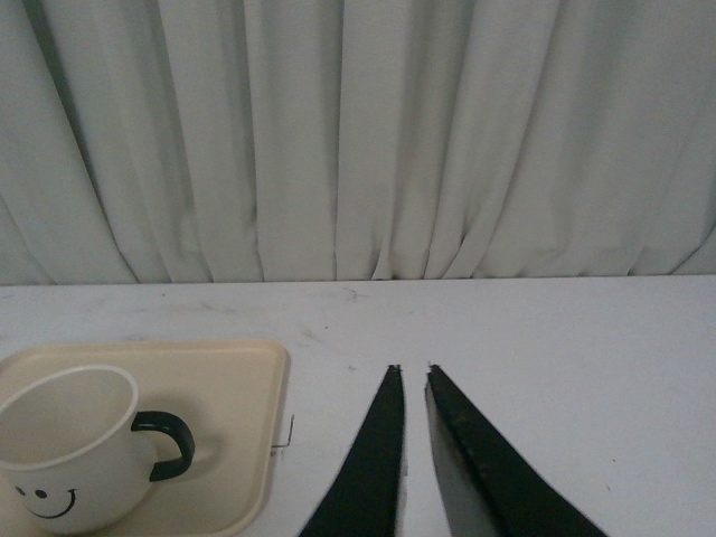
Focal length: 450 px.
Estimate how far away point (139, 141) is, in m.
0.479
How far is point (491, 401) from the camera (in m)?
0.440
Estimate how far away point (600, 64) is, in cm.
46.7
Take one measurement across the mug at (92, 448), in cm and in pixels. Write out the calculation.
Real size ≈ 12.1 cm
Opposite edges: (42, 379), (133, 506)
Size in pixels = sqrt((133 - 42)^2 + (506 - 379)^2) = 156 px
